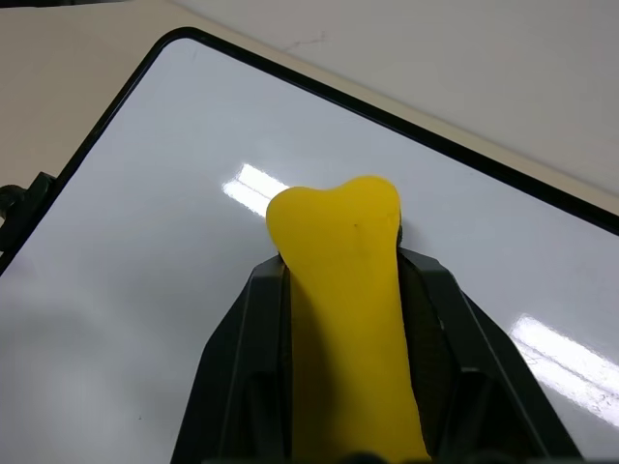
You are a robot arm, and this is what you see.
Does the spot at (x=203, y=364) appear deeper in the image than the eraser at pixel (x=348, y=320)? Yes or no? No
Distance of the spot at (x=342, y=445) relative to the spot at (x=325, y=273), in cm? Close to 3.7cm.
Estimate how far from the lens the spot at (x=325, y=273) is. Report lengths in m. Looks like 0.089m.
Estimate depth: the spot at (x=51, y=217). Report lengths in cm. Roughly 13.7cm from the viewpoint.
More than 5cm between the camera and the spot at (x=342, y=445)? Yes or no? Yes
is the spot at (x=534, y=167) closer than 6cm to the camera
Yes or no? No
